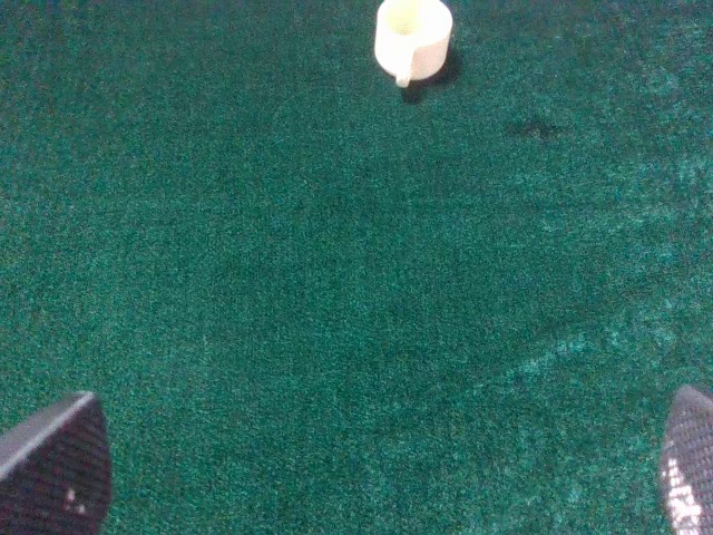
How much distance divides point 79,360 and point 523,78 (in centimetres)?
36.7

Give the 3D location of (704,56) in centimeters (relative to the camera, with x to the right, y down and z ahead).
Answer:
(27.9, -16.5, 54.6)

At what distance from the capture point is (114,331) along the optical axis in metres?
0.380

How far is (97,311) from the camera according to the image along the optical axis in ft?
1.270

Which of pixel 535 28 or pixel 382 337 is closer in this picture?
pixel 382 337

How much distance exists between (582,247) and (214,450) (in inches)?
10.11

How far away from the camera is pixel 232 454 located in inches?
13.61

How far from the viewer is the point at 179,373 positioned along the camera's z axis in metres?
0.369

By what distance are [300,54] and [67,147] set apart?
18.2 cm

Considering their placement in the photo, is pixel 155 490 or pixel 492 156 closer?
pixel 155 490

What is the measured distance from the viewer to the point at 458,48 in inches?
20.82

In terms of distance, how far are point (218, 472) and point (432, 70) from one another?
31.3 centimetres

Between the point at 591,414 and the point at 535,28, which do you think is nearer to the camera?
the point at 591,414

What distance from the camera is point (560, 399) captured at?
376 mm

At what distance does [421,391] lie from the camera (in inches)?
14.66

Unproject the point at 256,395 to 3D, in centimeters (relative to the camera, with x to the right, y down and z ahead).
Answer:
(-5.3, 7.1, 36.4)

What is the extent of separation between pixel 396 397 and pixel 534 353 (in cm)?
8.6

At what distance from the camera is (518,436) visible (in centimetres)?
36.2

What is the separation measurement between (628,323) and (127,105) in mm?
363

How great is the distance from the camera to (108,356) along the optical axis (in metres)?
0.372

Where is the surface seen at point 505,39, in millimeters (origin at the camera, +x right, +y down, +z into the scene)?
(119, -176, 538)
